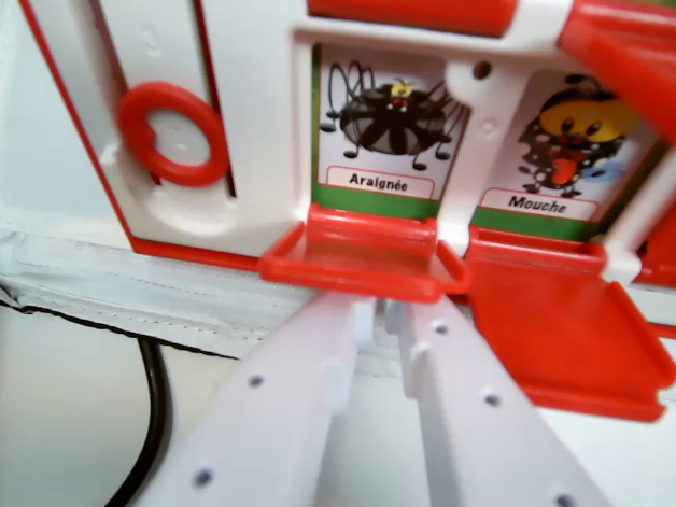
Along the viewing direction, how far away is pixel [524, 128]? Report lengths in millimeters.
I'd estimate 62 mm.
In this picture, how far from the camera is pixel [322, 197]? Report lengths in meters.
Its depth is about 0.078 m.
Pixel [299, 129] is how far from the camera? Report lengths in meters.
Estimated at 0.063 m.
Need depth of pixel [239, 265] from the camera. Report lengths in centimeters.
Maybe 8.8 cm.
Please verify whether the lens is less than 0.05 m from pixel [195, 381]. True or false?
false
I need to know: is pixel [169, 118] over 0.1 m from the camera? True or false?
false
